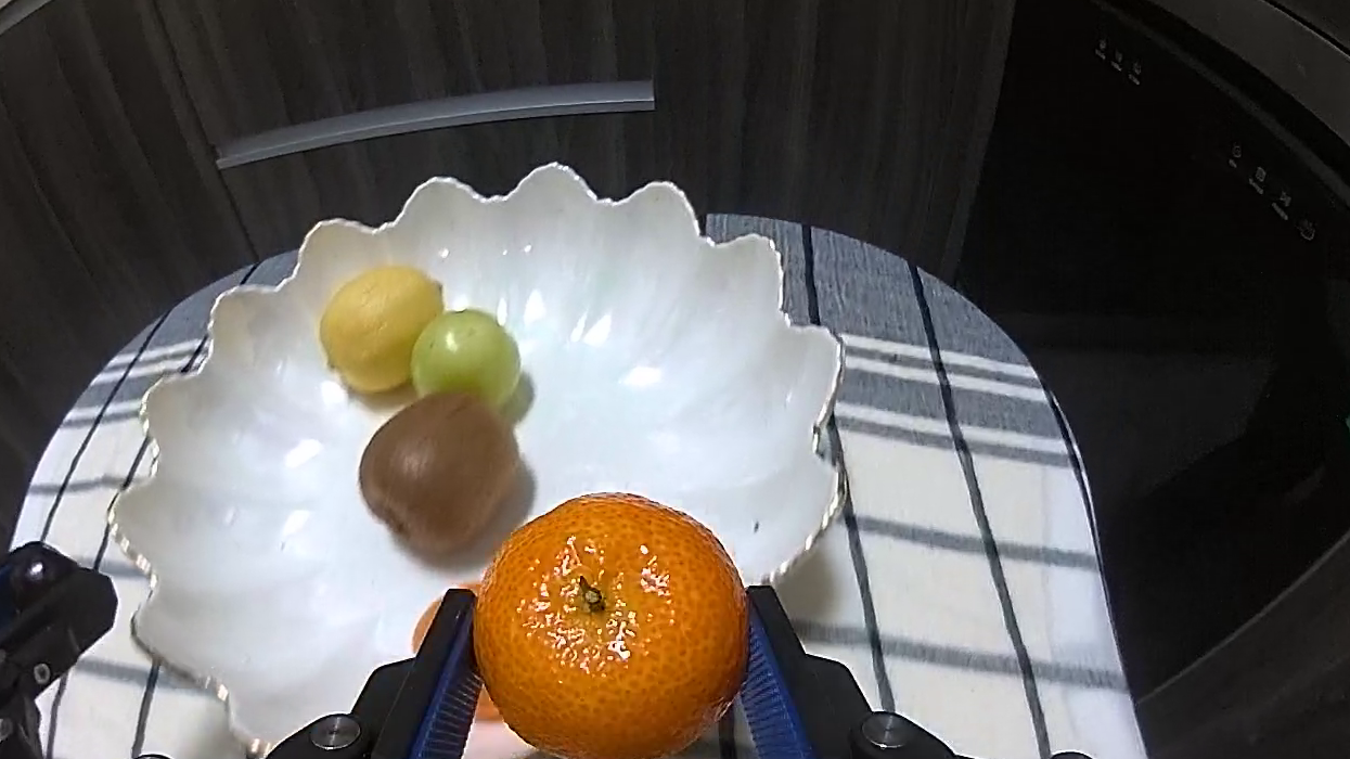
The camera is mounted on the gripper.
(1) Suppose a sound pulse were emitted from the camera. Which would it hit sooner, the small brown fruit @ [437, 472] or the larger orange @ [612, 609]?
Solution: the larger orange
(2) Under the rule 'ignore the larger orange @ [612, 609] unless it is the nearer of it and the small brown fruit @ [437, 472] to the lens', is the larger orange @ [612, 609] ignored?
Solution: no
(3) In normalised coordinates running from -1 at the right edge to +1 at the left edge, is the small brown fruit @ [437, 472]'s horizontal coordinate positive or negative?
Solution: positive
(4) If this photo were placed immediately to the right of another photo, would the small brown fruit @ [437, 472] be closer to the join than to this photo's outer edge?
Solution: yes
